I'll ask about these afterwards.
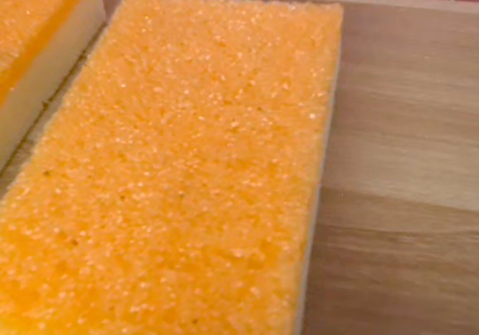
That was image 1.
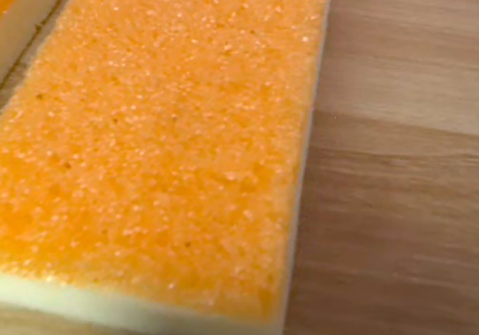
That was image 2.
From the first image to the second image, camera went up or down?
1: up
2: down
2: down
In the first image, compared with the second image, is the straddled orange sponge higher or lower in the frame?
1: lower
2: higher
1: lower
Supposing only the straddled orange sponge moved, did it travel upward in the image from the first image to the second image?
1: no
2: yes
2: yes
